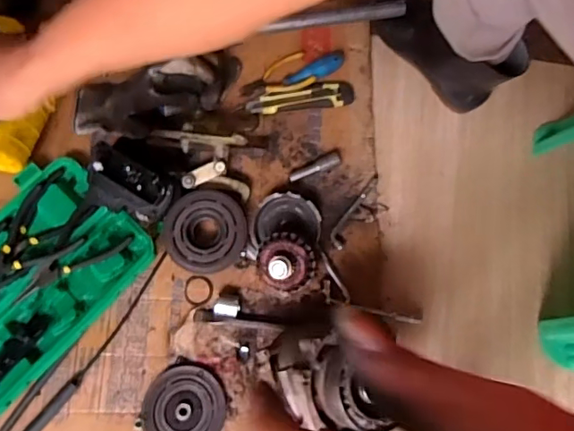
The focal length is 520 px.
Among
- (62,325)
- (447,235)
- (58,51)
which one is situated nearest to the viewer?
(58,51)

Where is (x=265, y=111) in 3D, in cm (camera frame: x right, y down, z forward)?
(-3.3, -16.2, 77.7)

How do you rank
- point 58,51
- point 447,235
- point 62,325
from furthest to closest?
point 447,235 > point 62,325 > point 58,51

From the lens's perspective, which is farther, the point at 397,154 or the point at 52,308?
the point at 397,154

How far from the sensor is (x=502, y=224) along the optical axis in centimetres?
77.6

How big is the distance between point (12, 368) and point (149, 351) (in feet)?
0.55

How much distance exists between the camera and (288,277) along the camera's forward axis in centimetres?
68.9

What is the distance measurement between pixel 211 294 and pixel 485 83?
488 mm

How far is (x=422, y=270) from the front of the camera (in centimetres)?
75.2

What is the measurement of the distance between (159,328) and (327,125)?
0.38m

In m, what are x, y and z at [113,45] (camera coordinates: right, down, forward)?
(-0.130, -0.129, 0.375)

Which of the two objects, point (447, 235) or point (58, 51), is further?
point (447, 235)

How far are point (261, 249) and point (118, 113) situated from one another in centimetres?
29.3

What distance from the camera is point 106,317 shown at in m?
0.73

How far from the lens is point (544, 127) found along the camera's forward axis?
78.9 centimetres

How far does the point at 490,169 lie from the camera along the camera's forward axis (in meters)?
0.79

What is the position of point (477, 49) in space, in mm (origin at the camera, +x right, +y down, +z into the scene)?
(238, -208, 619)

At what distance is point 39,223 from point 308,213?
1.247ft

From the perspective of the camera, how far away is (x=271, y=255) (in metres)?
0.69

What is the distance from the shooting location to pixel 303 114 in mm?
782

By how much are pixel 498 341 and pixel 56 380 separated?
59.0 cm

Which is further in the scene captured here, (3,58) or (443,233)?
(443,233)

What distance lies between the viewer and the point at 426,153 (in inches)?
31.08
